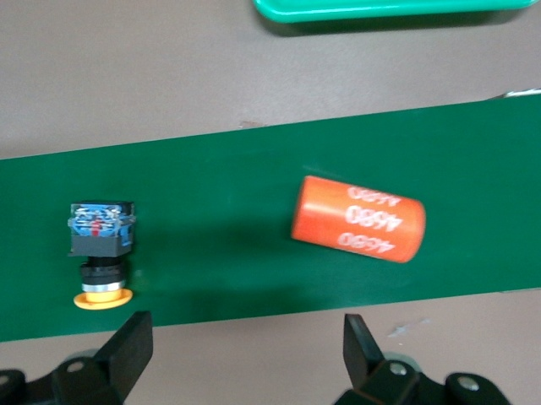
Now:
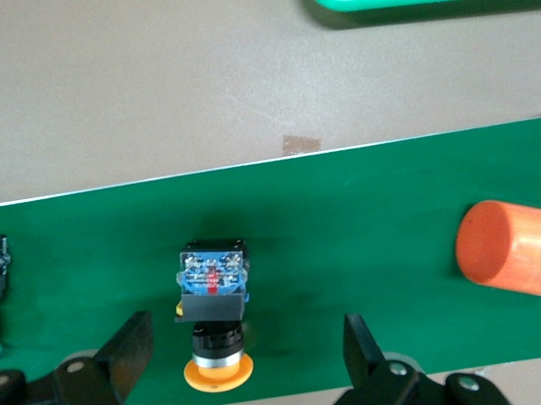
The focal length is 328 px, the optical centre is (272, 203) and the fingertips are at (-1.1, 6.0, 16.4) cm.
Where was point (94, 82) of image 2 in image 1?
[90, 72]
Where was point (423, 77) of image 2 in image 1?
[353, 77]
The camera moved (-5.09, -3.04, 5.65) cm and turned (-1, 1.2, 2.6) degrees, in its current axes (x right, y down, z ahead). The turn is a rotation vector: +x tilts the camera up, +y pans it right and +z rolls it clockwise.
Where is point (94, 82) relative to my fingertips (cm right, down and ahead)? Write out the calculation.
Match in image 1: (90, 72)
Lens distortion: small, but the parallax is too slight for a reliable depth
Depth ≈ 24.8 cm
Right of the camera ≈ -13.6 cm
Down from the camera ≈ -9.3 cm
Offset = (right, down, depth) − fingertips = (-13.6, -9.3, 24.8) − (-1.1, 6.0, 16.4) = (-12.5, -15.3, 8.4) cm
Between the fingers? no
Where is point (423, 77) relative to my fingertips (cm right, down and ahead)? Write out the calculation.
Match in image 1: (353, 77)
Lens distortion: small
Corrected for the turn = (353, 77) rotated by (1, -1.2, -2.6) degrees = (340, 68)
Shift in x = 340 − 423 = -83 px
Pixels from centre = 340 − 272 = 68 px
Depth = (focal length × move right − pixels from centre × move ahead) ÷ shift = (328 × (-5.09) − 68 × 5.65) ÷ (-83) = (-1669.52 − 384.2) ÷ (-83) = -2053.72 ÷ (-83) = 24.7 cm
Right of the camera ≈ 11.4 cm
Down from the camera ≈ -9.7 cm
Offset = (right, down, depth) − fingertips = (11.4, -9.7, 24.7) − (-1.1, 6.0, 16.4) = (12.5, -15.7, 8.3) cm
Between the fingers? no
